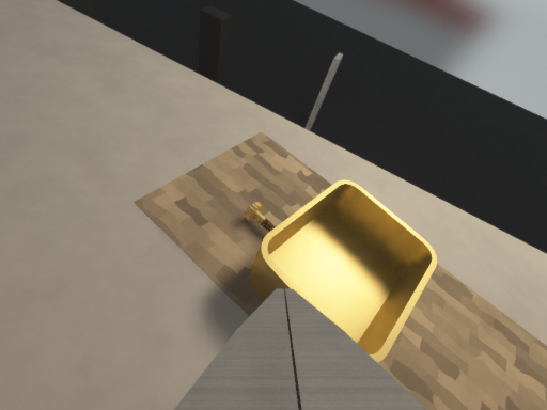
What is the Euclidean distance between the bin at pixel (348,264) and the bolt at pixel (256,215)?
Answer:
0.142 m.
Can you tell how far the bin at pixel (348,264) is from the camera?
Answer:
0.354 m.
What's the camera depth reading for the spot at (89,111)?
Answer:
0.408 m.
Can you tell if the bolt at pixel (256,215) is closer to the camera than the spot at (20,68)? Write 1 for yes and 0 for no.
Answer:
1
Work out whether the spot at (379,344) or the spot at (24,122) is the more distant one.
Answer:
The spot at (24,122).
